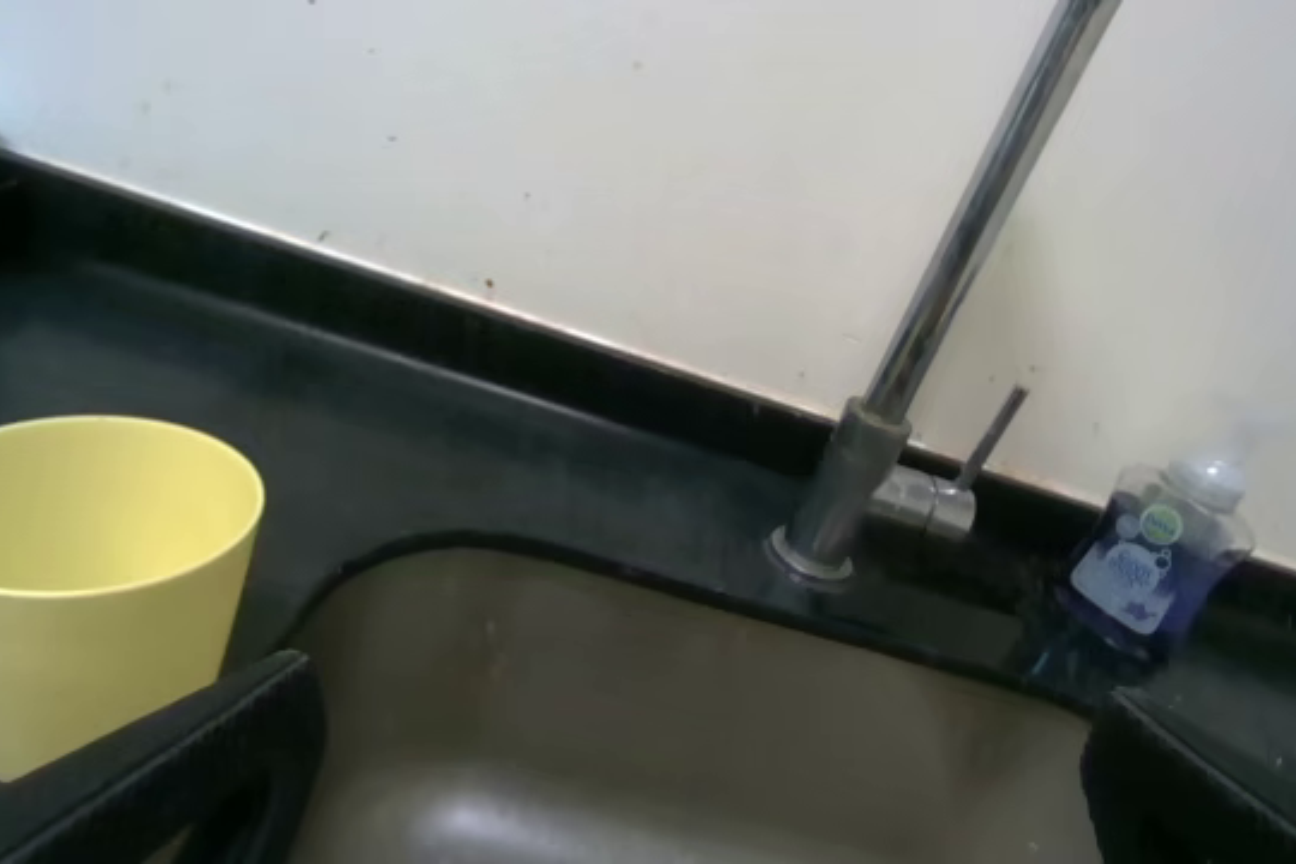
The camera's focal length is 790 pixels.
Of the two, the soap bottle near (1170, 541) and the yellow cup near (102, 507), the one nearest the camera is the yellow cup.
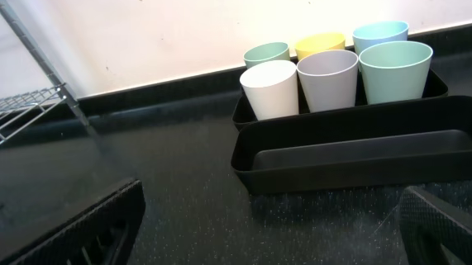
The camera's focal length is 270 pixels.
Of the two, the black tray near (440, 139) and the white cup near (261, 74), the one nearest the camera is the black tray.
